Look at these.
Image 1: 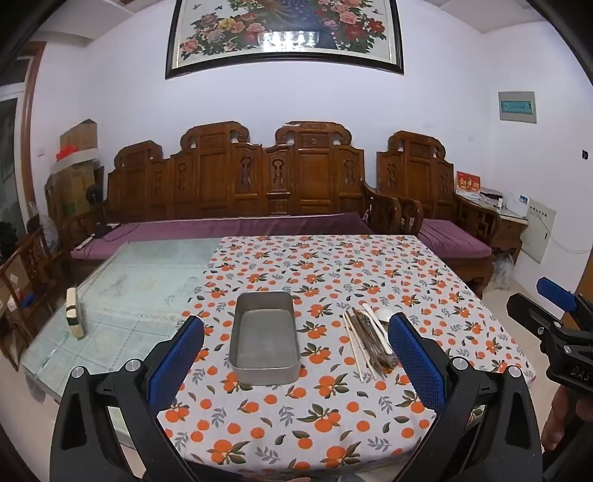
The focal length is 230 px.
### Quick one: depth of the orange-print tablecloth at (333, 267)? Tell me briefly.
About 0.7m from the camera.

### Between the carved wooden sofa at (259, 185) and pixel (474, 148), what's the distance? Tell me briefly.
Close to 1.9m.

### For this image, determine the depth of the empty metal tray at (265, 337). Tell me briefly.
About 0.5m from the camera.

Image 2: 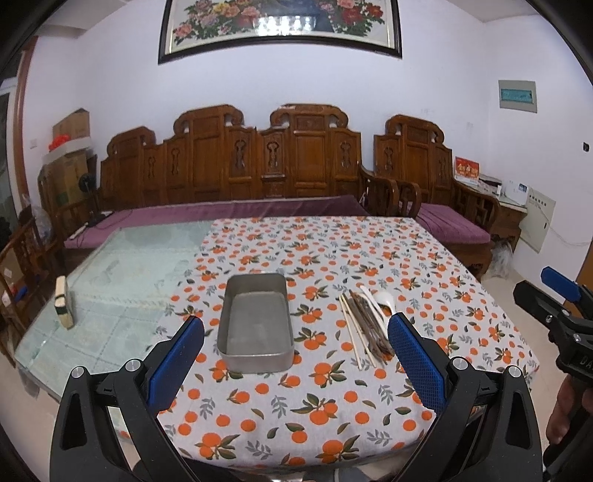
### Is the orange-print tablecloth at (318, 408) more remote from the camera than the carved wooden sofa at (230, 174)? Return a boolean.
False

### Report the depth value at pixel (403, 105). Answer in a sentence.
Pixel (403, 105) sits about 1.3m away.

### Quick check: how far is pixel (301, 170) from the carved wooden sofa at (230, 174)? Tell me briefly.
Approximately 0.5m.

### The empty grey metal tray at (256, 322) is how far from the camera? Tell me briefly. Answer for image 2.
Roughly 0.4m.

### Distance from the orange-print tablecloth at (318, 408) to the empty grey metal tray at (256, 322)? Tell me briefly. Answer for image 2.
About 0.2m.

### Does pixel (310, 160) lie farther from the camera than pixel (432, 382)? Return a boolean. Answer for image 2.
True

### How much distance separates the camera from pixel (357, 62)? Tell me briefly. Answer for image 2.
About 1.1m from the camera.

